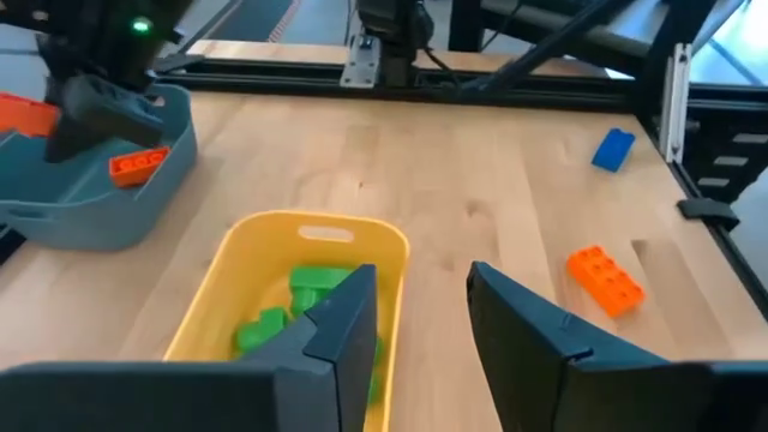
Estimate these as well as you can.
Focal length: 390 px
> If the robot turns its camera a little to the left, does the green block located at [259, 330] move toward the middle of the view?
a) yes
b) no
a)
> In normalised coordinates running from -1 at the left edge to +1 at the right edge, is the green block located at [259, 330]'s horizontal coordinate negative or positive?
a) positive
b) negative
b)
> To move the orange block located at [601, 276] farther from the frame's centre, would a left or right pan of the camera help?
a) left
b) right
a)
